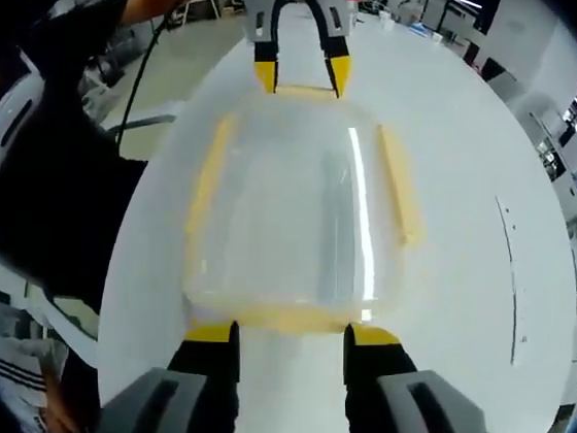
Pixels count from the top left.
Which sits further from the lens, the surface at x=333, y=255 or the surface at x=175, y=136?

surface at x=175, y=136

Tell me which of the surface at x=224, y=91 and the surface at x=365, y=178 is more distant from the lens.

surface at x=224, y=91

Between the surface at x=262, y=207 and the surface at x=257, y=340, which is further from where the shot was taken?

surface at x=262, y=207

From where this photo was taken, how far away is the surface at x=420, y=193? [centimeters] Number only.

24.8

